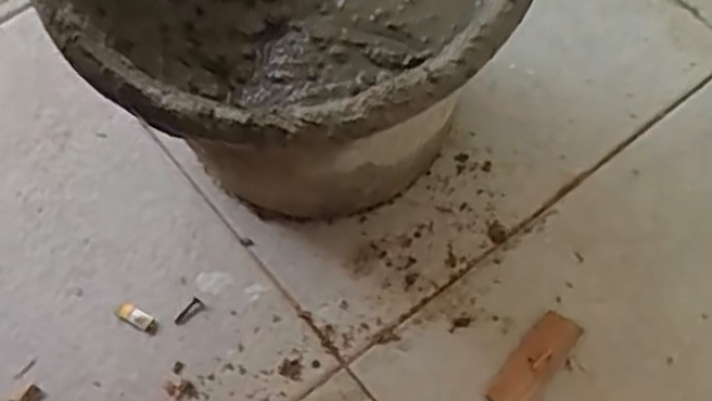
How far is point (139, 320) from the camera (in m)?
0.530
